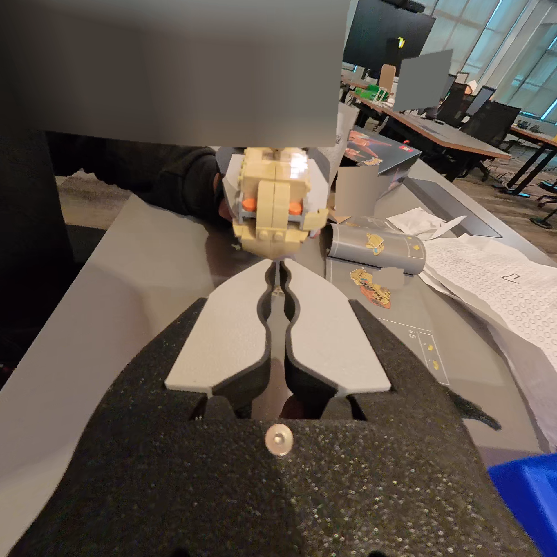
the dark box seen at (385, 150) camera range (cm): 49.0
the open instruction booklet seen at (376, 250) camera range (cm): 30.0
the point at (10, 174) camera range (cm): 18.4
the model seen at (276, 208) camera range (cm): 11.7
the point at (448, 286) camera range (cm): 31.2
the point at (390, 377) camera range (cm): 6.7
